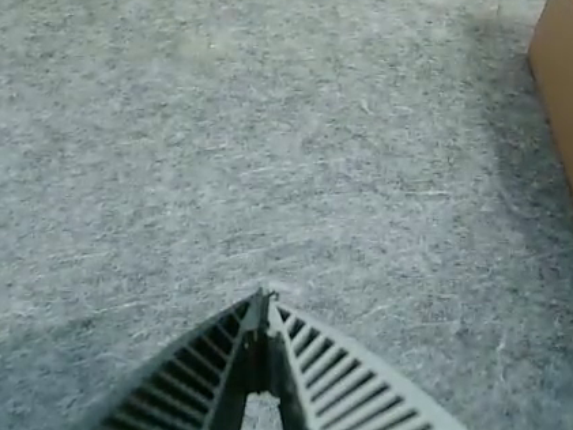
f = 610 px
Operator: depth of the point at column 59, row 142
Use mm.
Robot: The point at column 59, row 142 sits about 263mm away.
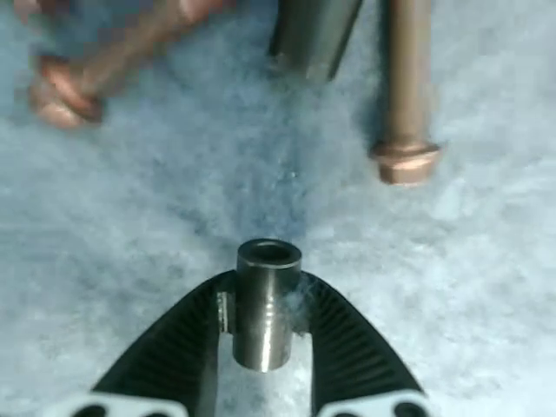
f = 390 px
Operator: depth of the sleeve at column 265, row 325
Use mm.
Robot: The sleeve at column 265, row 325 sits about 109mm away.
